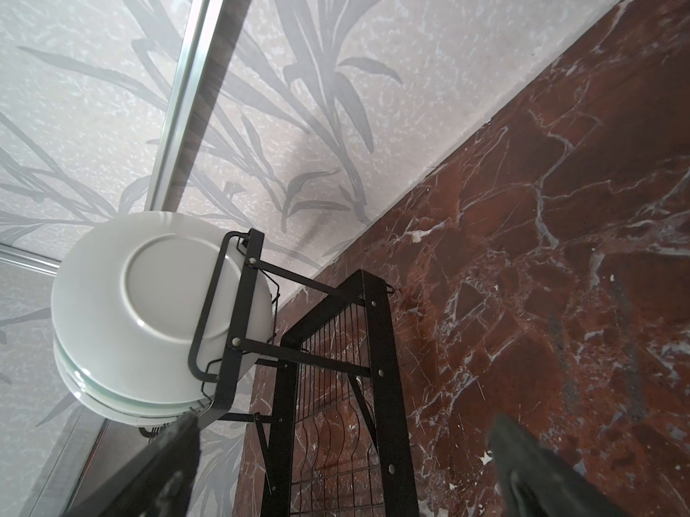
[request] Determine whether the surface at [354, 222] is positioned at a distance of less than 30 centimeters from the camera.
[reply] no
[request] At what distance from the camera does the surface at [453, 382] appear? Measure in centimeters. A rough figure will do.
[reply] around 34 centimeters
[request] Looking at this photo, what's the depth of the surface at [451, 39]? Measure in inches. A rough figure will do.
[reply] around 16 inches
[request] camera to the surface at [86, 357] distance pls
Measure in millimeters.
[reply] around 226 millimeters
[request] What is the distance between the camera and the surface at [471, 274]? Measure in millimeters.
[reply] around 373 millimeters
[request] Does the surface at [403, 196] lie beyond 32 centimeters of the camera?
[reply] yes
